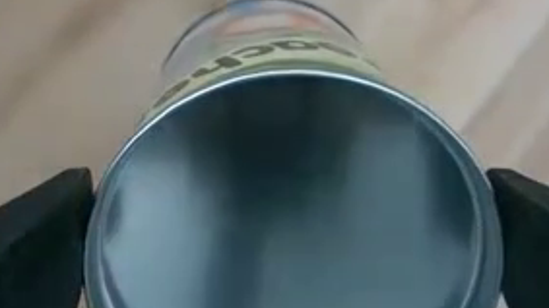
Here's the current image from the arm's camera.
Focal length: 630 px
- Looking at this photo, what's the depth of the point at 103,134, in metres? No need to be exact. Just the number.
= 0.39
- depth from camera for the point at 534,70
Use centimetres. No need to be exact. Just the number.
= 46
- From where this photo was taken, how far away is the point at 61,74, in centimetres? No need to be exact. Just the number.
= 39
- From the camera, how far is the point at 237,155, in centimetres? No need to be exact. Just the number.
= 11
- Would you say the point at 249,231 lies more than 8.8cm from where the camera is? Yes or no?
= yes
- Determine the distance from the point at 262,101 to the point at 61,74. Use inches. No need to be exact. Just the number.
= 12
